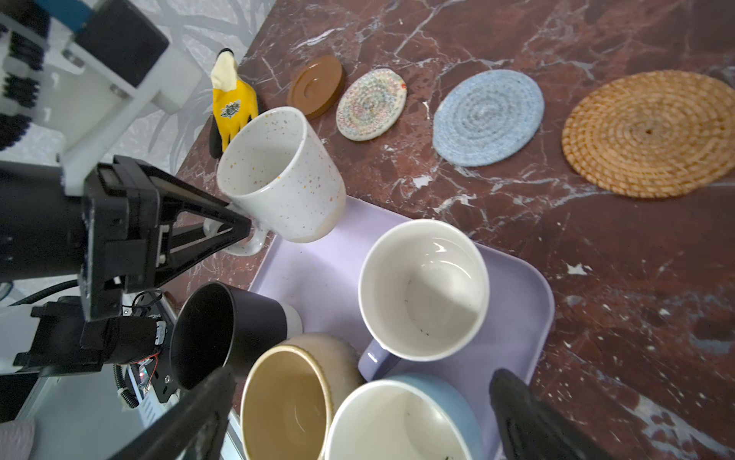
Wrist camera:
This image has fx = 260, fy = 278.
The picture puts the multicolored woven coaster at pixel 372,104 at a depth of 355 millimetres.
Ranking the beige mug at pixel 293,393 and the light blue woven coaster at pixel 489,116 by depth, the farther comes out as the light blue woven coaster.
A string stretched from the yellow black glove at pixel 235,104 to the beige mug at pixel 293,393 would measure 481 millimetres.
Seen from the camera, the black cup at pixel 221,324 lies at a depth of 280 millimetres.
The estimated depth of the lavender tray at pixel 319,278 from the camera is 316 millimetres.
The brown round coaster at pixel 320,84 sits 420 millimetres from the camera.
